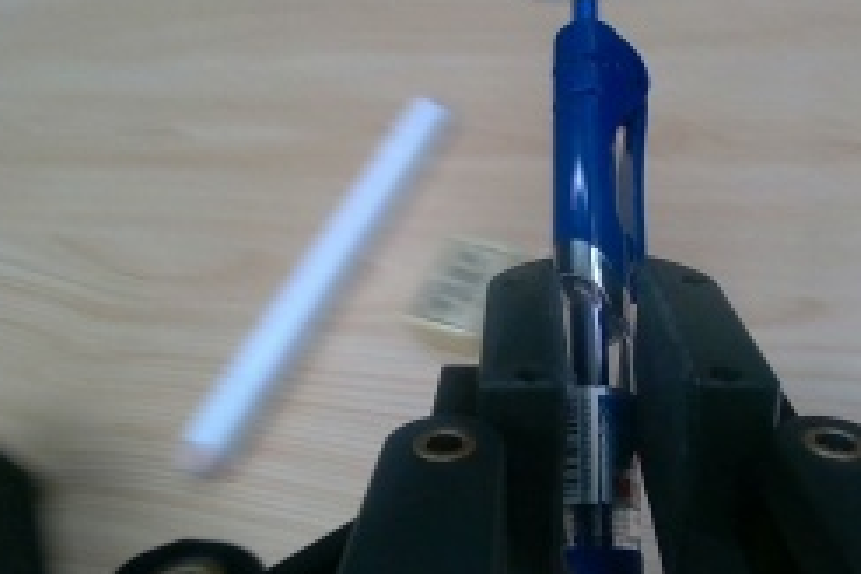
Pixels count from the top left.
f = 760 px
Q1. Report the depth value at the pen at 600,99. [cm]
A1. Close to 10.7 cm.

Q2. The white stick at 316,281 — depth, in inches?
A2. Approximately 9.2 in.

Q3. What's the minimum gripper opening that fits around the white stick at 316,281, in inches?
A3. About 0.7 in.

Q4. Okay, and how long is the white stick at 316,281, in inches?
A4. It's about 5.6 in long.

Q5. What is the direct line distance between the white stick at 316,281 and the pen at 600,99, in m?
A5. That's roughly 0.149 m.

